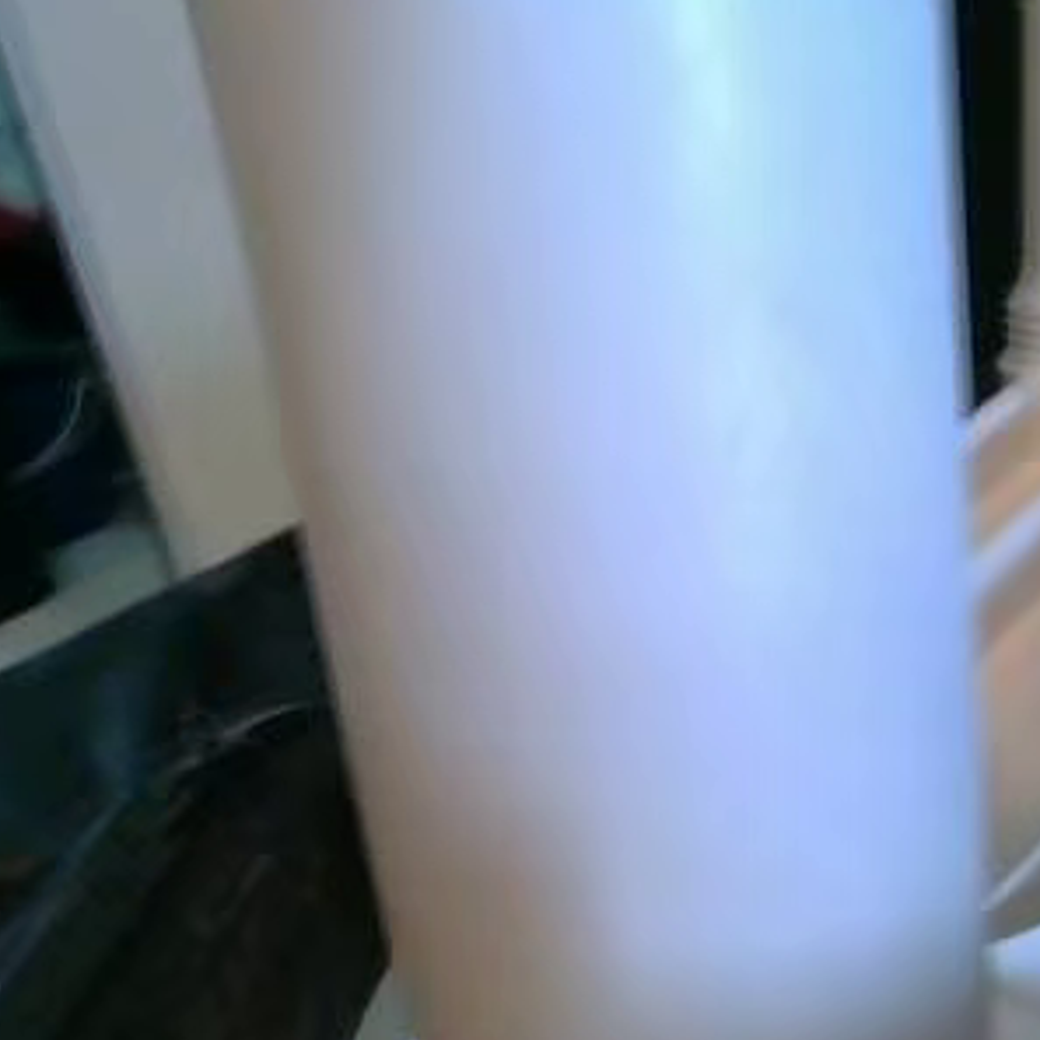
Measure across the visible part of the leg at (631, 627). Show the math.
Physical size ≈ 3.6 cm
Edges: (329, 662), (969, 590)
Size in pixels = √((969 - 329)² + (662 - 590)²) = 644 px
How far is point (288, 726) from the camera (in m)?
0.086
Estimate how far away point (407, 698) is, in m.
0.072
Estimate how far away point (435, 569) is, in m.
0.069
